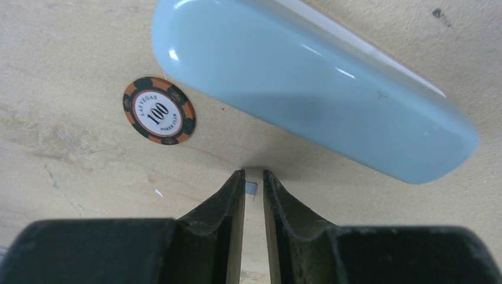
Operator: Which is further into the scene, the light blue stapler or the poker chip?
A: the light blue stapler
B: the poker chip
Robot: B
Operator: check: width of the poker chip < 3.3 inches?
A: Yes
B: No
Robot: A
